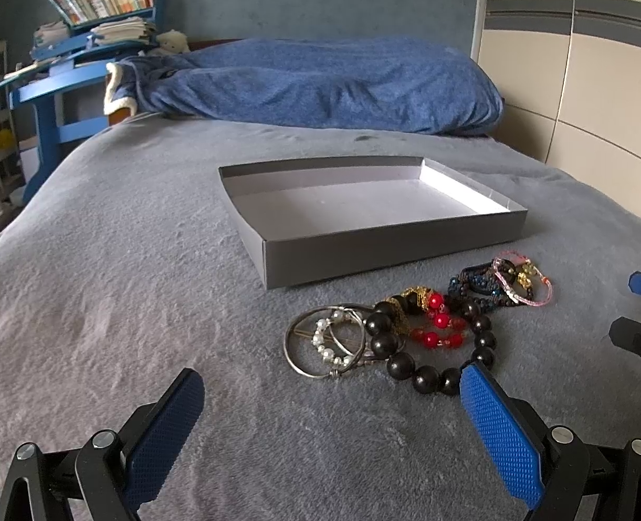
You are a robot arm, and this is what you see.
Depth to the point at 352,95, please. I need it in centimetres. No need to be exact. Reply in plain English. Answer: Relative to the camera, the point at 352,95 sits at a depth of 97 centimetres.
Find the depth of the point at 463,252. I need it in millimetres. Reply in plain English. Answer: The depth of the point at 463,252 is 281 millimetres.
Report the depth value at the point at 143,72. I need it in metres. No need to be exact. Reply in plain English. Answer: In camera coordinates, the point at 143,72 has a depth of 0.82 metres.
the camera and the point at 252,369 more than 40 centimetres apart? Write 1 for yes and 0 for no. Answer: 0
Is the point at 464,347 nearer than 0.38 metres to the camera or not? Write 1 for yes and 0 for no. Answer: 1
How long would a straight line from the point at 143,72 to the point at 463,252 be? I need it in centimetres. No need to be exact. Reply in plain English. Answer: The 3D distance between the point at 143,72 and the point at 463,252 comes to 109 centimetres.
